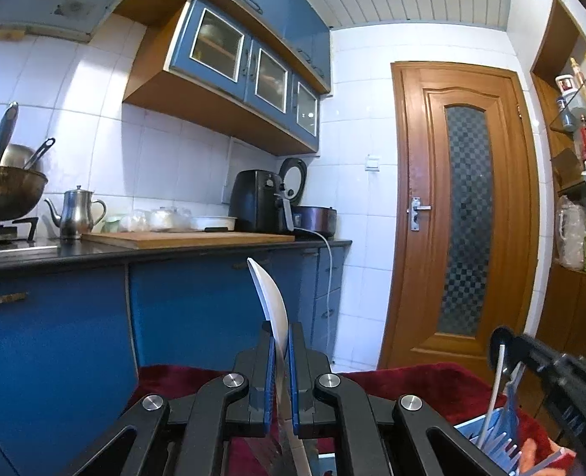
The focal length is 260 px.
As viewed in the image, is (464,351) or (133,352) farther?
(464,351)

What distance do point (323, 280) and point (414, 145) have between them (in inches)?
35.15

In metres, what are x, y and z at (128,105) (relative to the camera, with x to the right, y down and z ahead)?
(-0.632, -0.538, 0.779)

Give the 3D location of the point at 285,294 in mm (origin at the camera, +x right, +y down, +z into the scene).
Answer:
(-27, 201, 924)

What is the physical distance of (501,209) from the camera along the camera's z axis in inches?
41.99

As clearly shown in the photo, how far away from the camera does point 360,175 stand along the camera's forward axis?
4.780 ft

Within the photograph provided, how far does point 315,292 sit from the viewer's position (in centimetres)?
115.2

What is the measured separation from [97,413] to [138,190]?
80.7 centimetres

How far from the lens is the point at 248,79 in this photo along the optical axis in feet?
3.047

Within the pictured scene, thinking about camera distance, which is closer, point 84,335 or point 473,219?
point 84,335

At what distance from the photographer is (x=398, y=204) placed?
4.377 feet

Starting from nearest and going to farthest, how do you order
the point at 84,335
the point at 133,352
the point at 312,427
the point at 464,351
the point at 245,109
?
1. the point at 312,427
2. the point at 84,335
3. the point at 133,352
4. the point at 245,109
5. the point at 464,351

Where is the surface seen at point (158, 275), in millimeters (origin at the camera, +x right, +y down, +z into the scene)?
(-264, 70, 464)

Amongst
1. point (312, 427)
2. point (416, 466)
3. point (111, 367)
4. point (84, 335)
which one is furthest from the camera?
point (111, 367)

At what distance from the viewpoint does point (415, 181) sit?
1.289 meters

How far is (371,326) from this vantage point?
4.655 ft

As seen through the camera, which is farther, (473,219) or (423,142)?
(423,142)

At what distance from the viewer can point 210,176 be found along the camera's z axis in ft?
3.977

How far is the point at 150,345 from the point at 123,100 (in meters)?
0.886

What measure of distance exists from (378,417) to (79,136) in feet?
3.394

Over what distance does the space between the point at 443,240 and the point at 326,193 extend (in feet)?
2.405

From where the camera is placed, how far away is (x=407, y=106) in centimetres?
128.7

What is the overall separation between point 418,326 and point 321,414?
144.6 cm
